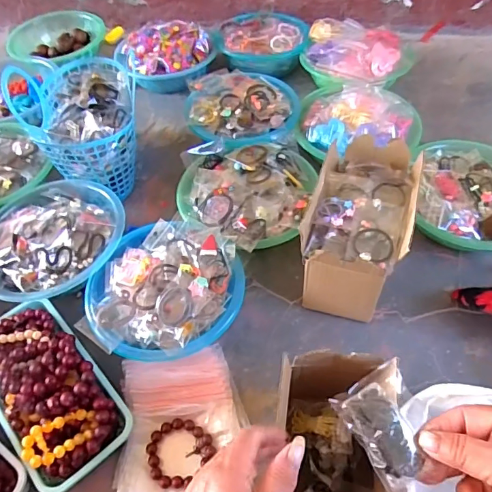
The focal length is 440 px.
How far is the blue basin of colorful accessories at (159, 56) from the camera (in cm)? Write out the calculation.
Opposite edges: (113, 55), (216, 55)
Actual span ≈ 23.9 cm
Span in the image = 216 − 113 = 103 px
Distance from the camera = focal length × actual span ÷ span in the image = 440 × 23.9 ÷ 103 = 102.1 cm
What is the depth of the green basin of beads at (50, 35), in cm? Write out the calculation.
Opposite edges: (6, 51), (105, 26)
Actual span ≈ 25.7 cm
Span in the image = √((105 − 6)² + (51 − 26)²) = 102 px
Distance from the camera = focal length × actual span ÷ span in the image = 440 × 25.7 ÷ 102 = 110.9 cm
